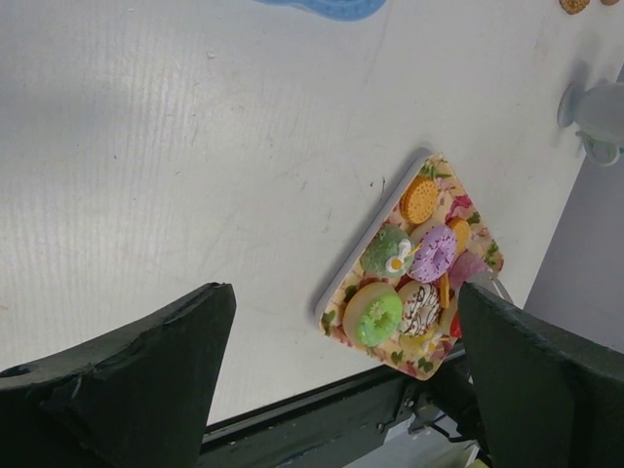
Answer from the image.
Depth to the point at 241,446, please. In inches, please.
approx. 17.0 inches

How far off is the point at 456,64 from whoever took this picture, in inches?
approx. 15.8 inches

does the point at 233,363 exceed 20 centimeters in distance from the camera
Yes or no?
yes

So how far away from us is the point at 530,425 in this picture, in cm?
approx. 8.5 centimeters

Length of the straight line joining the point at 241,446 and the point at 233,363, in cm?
approx. 11.5 centimeters

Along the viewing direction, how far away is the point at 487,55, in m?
approx. 0.424 meters

